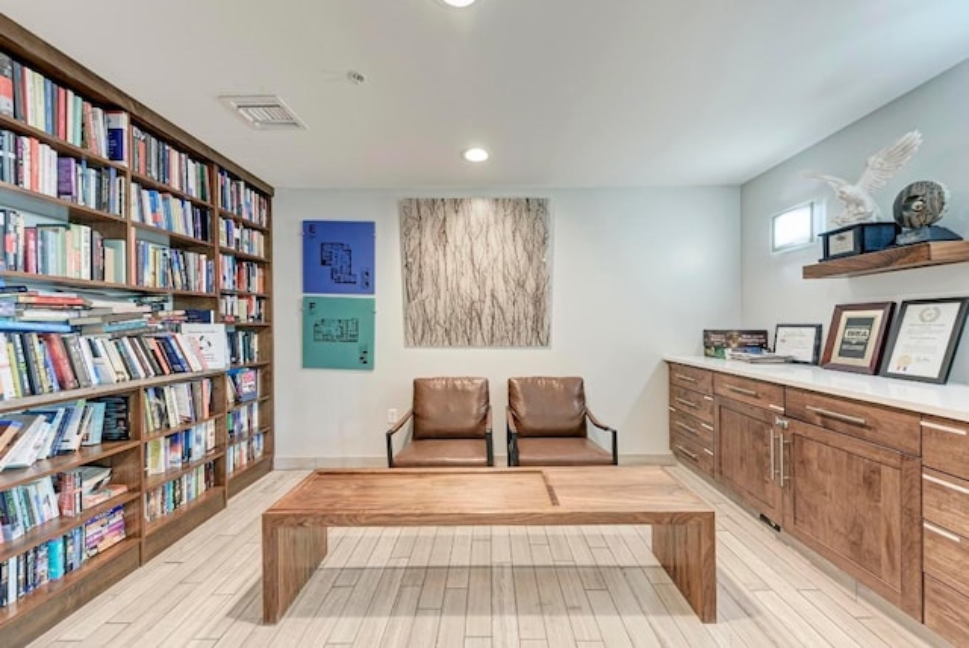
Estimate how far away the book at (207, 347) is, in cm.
306.4
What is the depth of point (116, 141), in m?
2.408
